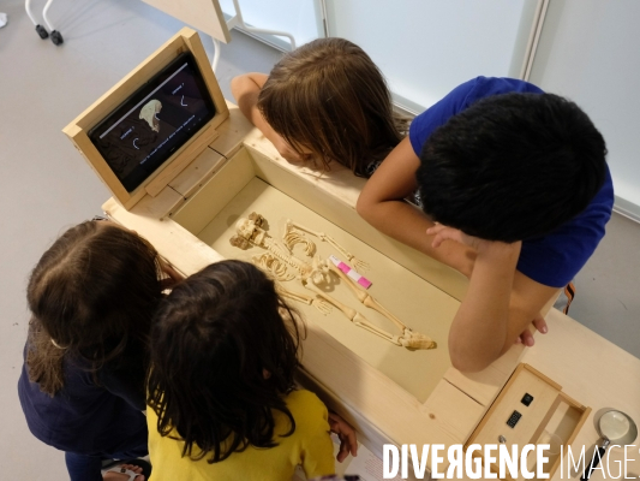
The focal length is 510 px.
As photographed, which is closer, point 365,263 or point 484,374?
point 484,374

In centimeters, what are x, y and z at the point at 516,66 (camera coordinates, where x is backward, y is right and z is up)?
(-167, 65, 57)

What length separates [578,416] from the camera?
0.97 meters

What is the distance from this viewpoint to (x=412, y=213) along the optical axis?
1047mm

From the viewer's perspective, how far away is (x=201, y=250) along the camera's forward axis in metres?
1.10

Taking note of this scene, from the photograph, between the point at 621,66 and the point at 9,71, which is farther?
the point at 9,71

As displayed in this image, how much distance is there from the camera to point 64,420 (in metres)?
1.14

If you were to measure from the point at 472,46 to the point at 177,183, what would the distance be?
3.79 feet

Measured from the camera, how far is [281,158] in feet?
4.02

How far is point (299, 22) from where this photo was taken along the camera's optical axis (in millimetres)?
2269

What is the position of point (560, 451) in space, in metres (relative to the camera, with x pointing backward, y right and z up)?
(-0.94, 0.45, -0.39)

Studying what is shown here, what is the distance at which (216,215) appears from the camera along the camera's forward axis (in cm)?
134

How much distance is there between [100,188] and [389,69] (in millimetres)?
1262

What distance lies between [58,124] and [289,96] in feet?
5.15

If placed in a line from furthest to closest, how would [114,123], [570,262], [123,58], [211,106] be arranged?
[123,58] > [211,106] > [114,123] > [570,262]

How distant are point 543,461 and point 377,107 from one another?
2.51ft

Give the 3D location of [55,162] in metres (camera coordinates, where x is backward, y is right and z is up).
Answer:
(-2.11, -1.07, 0.31)

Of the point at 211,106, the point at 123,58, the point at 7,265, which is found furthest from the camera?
the point at 123,58

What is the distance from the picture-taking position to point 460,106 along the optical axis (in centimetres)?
93

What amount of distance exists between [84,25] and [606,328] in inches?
102

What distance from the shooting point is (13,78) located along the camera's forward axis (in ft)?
7.80

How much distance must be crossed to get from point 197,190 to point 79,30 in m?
1.77

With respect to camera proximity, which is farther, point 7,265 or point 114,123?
point 7,265
